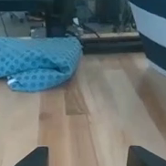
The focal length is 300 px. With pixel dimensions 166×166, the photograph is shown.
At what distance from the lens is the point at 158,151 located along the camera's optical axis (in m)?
0.389

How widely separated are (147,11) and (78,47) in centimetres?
19.4

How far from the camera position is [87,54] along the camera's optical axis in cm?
74.3

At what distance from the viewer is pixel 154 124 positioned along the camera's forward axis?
1.476 feet

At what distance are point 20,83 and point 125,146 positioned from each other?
248 mm

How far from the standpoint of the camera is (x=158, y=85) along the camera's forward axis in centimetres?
57.6

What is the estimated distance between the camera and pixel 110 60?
0.701 m

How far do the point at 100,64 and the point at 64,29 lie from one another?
4.98 inches

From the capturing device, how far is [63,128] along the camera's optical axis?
44.1 cm

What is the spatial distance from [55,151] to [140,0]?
291 millimetres

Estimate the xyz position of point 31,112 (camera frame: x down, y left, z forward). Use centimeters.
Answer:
(4.9, 8.5, 48.2)

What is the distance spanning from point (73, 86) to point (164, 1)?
0.729ft

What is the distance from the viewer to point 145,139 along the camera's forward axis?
1.355 feet

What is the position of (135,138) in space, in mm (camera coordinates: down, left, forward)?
(78, -73, 417)

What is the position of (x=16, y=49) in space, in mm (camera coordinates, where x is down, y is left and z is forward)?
(-66, 132, 590)

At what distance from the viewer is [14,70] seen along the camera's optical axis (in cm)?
57.8

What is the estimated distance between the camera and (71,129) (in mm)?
439
